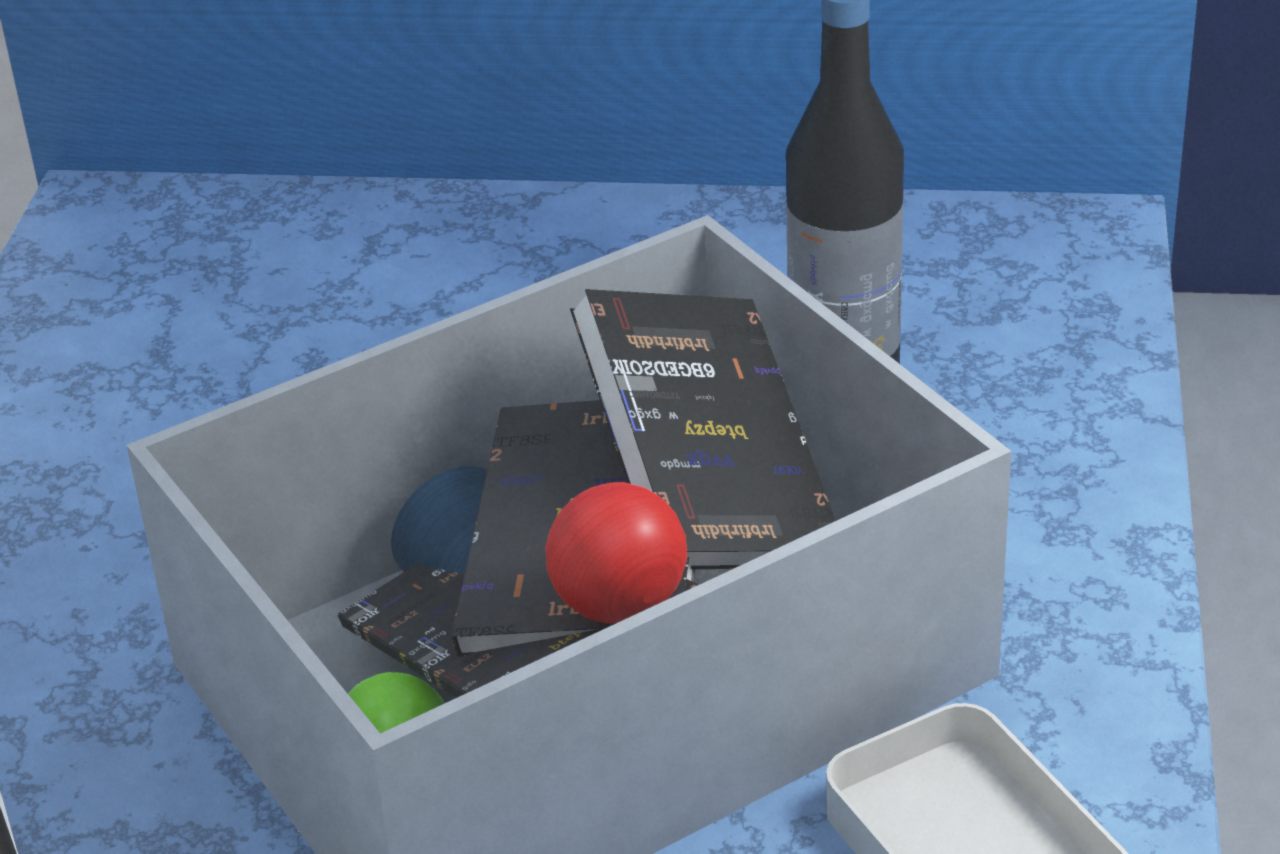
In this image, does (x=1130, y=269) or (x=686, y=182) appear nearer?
(x=1130, y=269)

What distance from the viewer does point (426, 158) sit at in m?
1.961

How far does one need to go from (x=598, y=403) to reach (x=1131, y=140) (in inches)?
22.25

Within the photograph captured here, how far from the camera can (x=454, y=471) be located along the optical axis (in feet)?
5.052

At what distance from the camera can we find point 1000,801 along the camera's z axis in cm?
141.3

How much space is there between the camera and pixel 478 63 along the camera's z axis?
6.244 ft

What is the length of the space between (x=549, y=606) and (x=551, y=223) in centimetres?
57.2

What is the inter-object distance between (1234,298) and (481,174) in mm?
1534

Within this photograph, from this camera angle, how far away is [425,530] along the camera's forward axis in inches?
59.84

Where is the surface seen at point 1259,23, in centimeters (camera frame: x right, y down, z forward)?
(73.4, -47.8, 298.6)

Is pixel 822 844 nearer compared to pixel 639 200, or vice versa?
pixel 822 844

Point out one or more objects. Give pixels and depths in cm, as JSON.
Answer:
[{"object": "book", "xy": [703, 420], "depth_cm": 146.0}]

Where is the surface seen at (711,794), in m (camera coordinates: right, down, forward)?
(0.040, 0.204, 1.401)

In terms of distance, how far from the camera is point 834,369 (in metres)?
1.515

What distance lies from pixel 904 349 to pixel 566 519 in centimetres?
48.5

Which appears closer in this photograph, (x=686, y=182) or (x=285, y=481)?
(x=285, y=481)

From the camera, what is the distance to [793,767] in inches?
56.31

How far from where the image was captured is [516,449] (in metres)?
1.505
